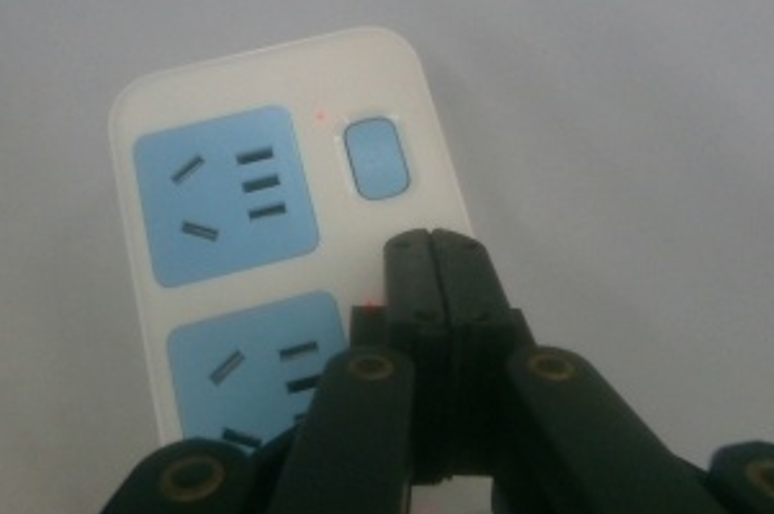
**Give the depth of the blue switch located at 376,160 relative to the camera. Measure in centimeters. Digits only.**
12.0

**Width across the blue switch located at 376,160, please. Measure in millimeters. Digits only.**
12

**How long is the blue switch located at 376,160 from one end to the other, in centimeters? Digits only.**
1.8

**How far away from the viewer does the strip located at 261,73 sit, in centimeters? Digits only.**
12.4

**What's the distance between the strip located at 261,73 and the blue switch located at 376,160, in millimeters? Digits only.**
33

